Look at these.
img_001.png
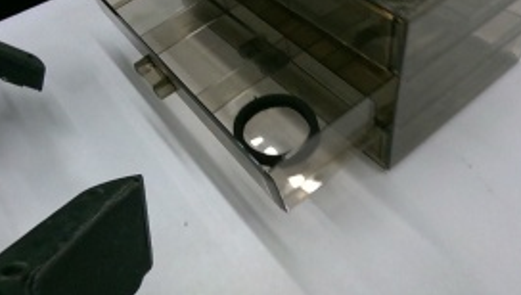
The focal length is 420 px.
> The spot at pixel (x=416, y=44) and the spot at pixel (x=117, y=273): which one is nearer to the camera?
spot at pixel (x=117, y=273)
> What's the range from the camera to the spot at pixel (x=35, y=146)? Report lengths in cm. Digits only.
30.5
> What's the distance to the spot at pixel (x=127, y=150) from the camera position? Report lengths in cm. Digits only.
28.7
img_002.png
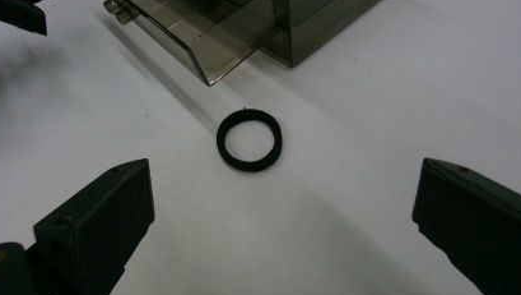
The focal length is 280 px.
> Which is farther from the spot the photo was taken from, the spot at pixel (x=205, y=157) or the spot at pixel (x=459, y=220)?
spot at pixel (x=205, y=157)
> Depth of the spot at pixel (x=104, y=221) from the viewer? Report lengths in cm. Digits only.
6.6
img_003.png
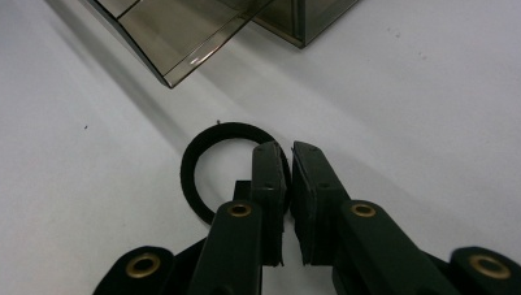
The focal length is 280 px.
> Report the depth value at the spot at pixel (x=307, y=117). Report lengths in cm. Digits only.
12.9
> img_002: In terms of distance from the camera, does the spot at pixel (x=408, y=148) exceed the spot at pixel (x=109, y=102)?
Nope.
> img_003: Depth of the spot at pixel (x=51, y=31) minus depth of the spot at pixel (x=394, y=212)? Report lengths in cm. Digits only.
9.1
